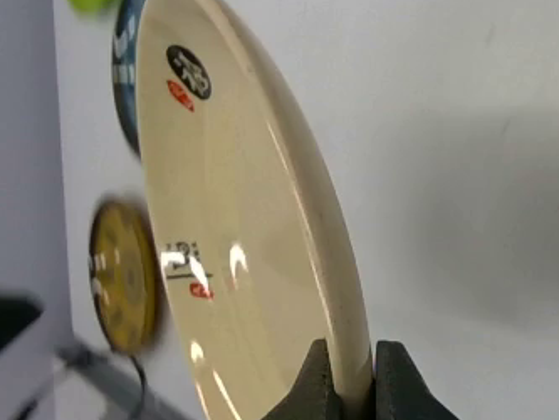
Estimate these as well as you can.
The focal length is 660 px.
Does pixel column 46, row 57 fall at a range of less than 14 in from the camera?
no

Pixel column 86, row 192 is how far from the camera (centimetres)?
around 72.0 cm

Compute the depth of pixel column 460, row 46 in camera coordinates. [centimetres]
around 28.2 cm

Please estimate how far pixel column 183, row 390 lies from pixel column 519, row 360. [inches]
around 13.6 in

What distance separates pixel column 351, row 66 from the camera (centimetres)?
around 34.6 cm

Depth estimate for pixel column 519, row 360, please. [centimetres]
around 26.0 cm

